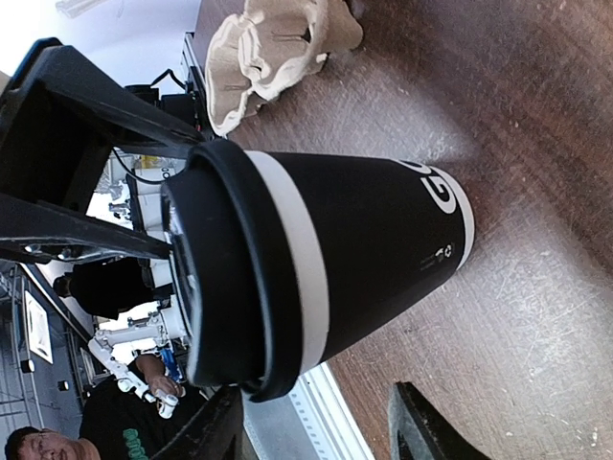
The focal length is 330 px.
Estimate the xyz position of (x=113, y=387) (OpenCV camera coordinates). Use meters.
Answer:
(-0.709, 0.573, 0.919)

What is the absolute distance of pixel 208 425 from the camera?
0.068 metres

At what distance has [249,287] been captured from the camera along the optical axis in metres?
0.074

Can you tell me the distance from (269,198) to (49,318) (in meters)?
5.641

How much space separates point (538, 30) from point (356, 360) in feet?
0.794

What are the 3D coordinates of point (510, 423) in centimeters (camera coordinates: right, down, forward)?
(10.5, 10.3, 12.8)

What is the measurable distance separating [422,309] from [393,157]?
0.088m

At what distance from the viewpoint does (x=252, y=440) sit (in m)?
0.651

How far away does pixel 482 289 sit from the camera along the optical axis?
140mm

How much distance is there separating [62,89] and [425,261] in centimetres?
15.1

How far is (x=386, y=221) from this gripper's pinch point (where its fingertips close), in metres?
0.060

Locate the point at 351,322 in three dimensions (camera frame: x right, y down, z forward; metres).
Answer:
(0.011, 0.026, 0.086)

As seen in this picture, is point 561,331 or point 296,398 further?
point 296,398

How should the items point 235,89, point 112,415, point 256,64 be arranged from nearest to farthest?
point 256,64 < point 235,89 < point 112,415

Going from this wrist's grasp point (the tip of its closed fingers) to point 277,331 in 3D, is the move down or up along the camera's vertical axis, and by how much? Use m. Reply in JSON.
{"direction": "up", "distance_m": 0.031}

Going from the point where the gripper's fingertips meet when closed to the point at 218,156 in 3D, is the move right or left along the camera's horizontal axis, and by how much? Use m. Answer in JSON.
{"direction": "left", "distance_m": 0.026}

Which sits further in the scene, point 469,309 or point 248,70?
point 248,70

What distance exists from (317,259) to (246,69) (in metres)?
0.203

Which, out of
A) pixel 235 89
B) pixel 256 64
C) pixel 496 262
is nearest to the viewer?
pixel 496 262

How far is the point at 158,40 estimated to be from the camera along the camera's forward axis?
53.2 cm

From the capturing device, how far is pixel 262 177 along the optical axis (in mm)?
81

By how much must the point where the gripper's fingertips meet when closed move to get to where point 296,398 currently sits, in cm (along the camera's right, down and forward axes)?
(-1.9, 14.9, 25.9)

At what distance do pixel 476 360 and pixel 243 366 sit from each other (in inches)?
5.08

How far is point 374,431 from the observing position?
0.234 meters

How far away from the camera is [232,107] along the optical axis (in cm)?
30.4

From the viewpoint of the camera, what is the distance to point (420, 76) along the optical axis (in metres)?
0.147

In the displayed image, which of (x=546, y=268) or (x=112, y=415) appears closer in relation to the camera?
(x=546, y=268)
